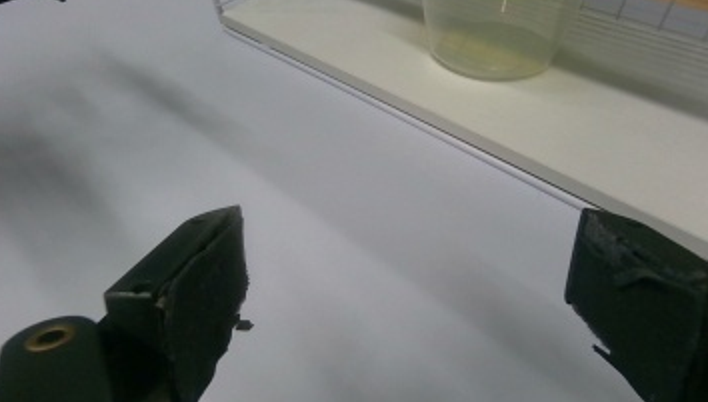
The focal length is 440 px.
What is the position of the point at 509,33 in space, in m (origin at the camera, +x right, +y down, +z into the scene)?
(0.079, -0.085, 0.221)

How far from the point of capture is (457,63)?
0.253m

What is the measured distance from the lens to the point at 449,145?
0.788 ft

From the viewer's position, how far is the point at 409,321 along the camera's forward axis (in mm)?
173

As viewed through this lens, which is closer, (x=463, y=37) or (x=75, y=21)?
(x=463, y=37)

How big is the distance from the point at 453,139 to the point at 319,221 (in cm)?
8.8

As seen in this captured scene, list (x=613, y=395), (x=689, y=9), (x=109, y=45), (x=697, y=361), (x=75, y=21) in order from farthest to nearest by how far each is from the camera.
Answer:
(x=75, y=21) → (x=109, y=45) → (x=689, y=9) → (x=613, y=395) → (x=697, y=361)

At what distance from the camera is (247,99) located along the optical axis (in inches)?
11.22

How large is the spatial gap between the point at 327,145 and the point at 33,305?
6.24 inches

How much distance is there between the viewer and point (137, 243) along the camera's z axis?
211 mm

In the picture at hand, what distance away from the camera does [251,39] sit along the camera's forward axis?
330 mm

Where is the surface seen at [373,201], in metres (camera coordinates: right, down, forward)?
(0.010, 0.000, 0.218)

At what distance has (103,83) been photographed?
1.020 feet

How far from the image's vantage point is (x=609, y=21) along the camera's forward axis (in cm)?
28.7

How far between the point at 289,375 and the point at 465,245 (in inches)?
3.68

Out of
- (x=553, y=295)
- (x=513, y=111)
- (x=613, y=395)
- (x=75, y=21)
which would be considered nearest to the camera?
(x=613, y=395)

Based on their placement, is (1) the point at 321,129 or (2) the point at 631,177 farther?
(1) the point at 321,129

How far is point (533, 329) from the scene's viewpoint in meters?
0.166

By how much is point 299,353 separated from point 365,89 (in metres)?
0.164

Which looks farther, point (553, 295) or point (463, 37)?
point (463, 37)

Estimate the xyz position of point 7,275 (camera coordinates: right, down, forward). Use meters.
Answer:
(-0.162, 0.035, 0.204)

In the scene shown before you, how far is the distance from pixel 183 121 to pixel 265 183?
0.083m
